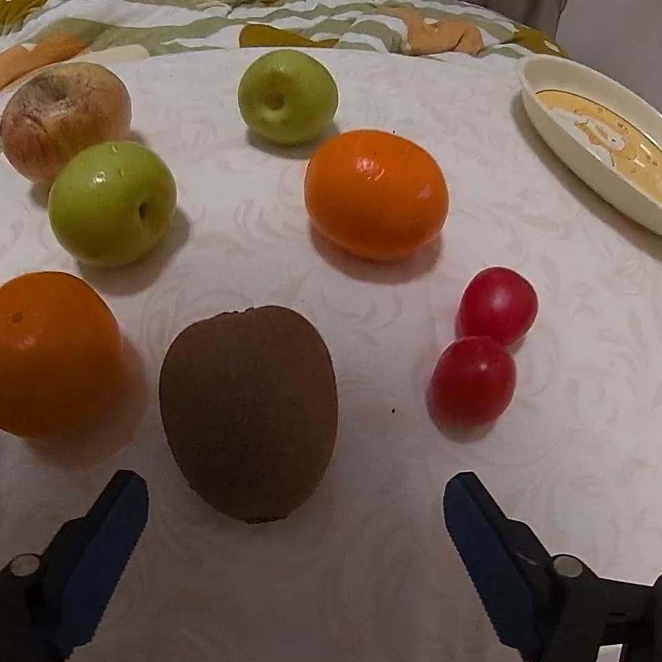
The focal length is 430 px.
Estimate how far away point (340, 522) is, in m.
0.131
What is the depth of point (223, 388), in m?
0.107
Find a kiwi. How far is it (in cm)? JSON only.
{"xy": [248, 396], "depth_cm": 10.6}
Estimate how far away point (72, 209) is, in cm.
13.6
